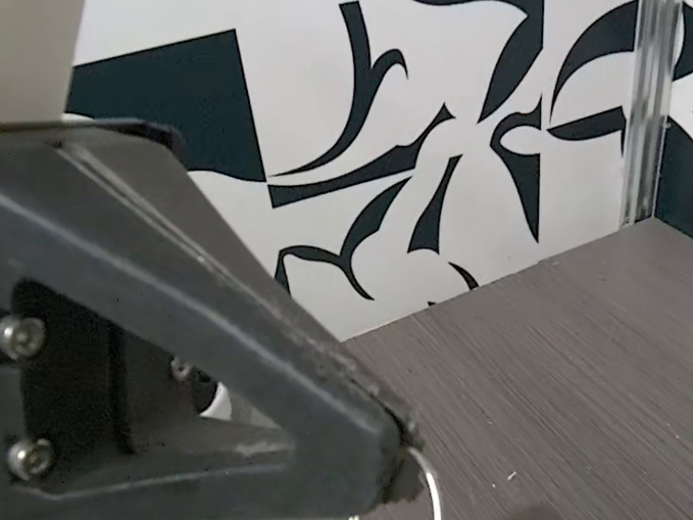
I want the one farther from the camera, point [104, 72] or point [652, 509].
Point [104, 72].
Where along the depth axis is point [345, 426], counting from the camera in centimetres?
Approx. 10.0cm.
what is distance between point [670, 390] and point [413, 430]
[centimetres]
Approx. 57.2cm.
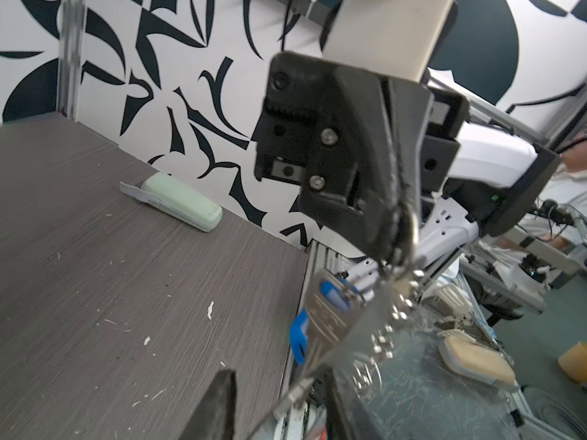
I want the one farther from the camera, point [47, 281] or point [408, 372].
Point [408, 372].
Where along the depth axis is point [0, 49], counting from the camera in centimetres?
Approx. 56.1cm.
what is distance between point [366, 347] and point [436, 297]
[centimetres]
Approx. 82.6cm.
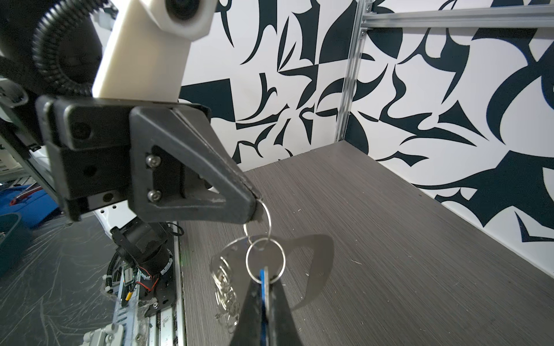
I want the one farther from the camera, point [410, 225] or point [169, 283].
Point [410, 225].
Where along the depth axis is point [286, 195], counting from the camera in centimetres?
Approx. 61.1cm.
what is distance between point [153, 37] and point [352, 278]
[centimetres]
Approx. 48.3cm.
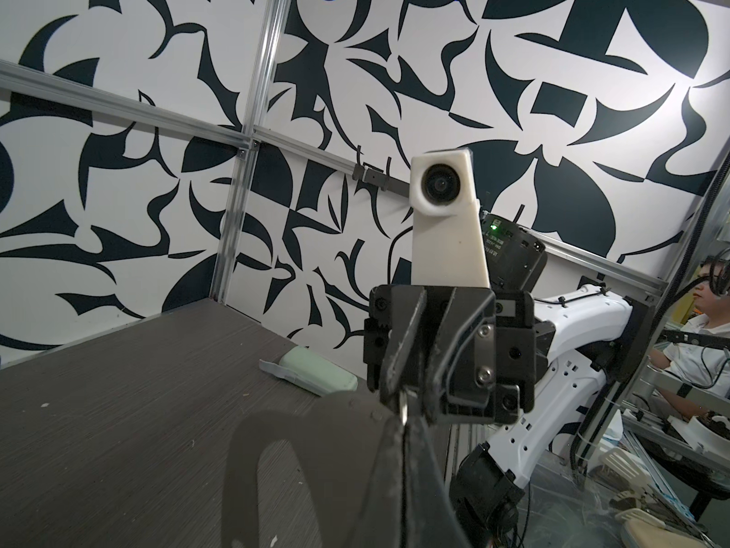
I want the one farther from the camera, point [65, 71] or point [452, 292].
Point [65, 71].
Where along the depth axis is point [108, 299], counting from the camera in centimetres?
Approx. 70.1cm.
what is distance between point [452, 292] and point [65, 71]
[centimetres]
Approx. 66.8cm.
